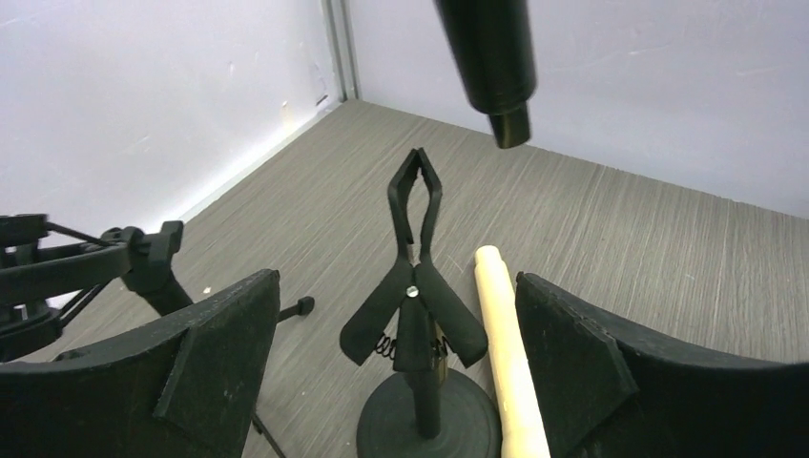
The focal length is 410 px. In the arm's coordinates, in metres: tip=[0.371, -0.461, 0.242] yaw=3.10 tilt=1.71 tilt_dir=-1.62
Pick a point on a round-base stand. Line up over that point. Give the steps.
Round-base stand: pixel (470, 438)
Where the gripper would land: (397, 280)
Gap right in the picture ≈ 0.034 m
Gap up in the picture ≈ 0.019 m (as if seen from straight overhead; perspective puts the point's pixel below the landing spot)
Picture right, in the arm's axes = (cos(yaw), sin(yaw)) = (cos(3.10), sin(3.10)) = (-0.999, 0.042)
Picture up, in the arm's axes = (-sin(yaw), cos(yaw)) = (-0.042, -0.999)
Move = gap right * picture right + gap up * picture up = 0.034 * (-0.999, 0.042) + 0.019 * (-0.042, -0.999) = (-0.035, -0.018) m
New position = tip + move = (0.371, -0.461) + (-0.035, -0.018) = (0.336, -0.479) m
Distance to move = sqrt((-0.035)^2 + (-0.018)^2) = 0.039 m
Lined up to begin with (within 0.02 m)? 0.039 >= 0.02, so no
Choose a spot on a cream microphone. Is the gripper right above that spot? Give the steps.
Cream microphone: pixel (521, 419)
Where the gripper would land: (397, 280)
Gap right in the picture ≈ 0.069 m
Gap up in the picture ≈ 0.024 m (as if seen from straight overhead; perspective puts the point's pixel below the landing spot)
Picture right, in the arm's axes = (cos(yaw), sin(yaw)) = (cos(3.10), sin(3.10)) = (-0.999, 0.042)
Picture up, in the arm's axes = (-sin(yaw), cos(yaw)) = (-0.042, -0.999)
Move = gap right * picture right + gap up * picture up = 0.069 * (-0.999, 0.042) + 0.024 * (-0.042, -0.999) = (-0.070, -0.021) m
New position = tip + move = (0.371, -0.461) + (-0.070, -0.021) = (0.301, -0.482) m
Distance to move = sqrt((-0.070)^2 + (-0.021)^2) = 0.073 m
Lined up (within 0.02 m)? 0.073 >= 0.02, so no
